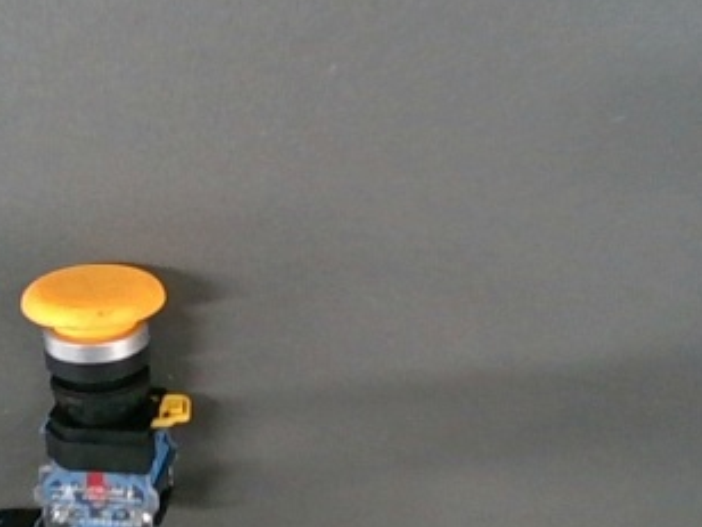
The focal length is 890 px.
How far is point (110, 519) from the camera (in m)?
0.263
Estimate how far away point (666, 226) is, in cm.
24.7
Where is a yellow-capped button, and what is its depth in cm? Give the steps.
Position in the image: (87, 304)
Endpoints: (21, 304), (162, 304)
Size in pixels = 162 − 21 = 141 px
Physical size ≈ 3.9 cm
Depth = focal length × physical size ÷ size in pixels = 890 × 3.9 ÷ 141 = 24.6 cm
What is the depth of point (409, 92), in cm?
24.0
